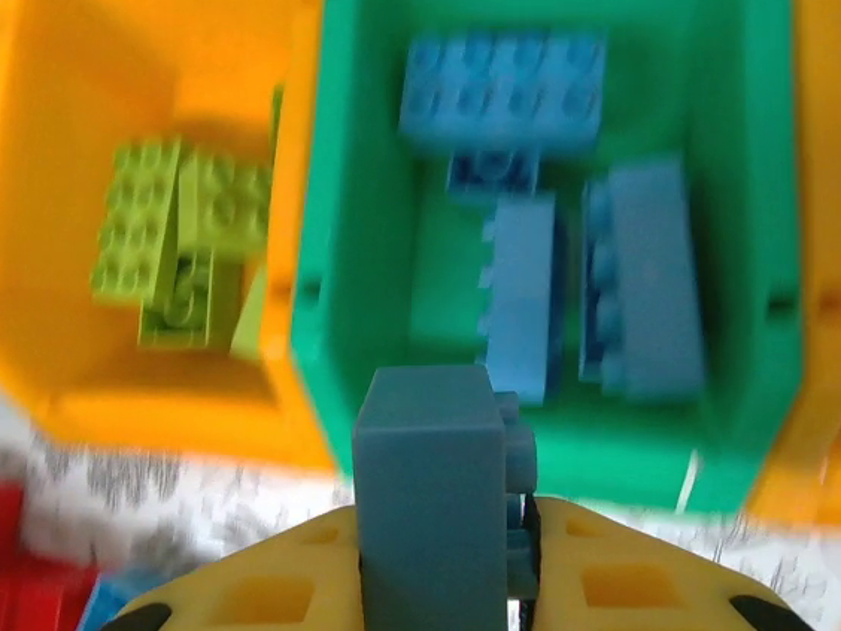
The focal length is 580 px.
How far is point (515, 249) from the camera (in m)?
0.187
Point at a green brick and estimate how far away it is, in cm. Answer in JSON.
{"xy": [134, 263], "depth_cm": 21.8}
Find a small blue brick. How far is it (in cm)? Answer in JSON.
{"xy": [443, 449], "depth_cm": 7.3}
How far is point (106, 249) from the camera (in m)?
0.223
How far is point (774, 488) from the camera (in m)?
0.149
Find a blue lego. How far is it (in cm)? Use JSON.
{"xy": [641, 337], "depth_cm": 15.2}
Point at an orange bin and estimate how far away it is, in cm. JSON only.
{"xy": [118, 49], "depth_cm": 23.2}
